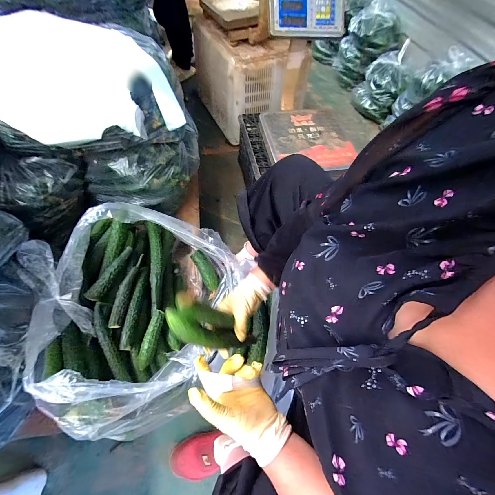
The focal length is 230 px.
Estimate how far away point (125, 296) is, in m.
0.555
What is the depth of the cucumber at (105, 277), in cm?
58.0
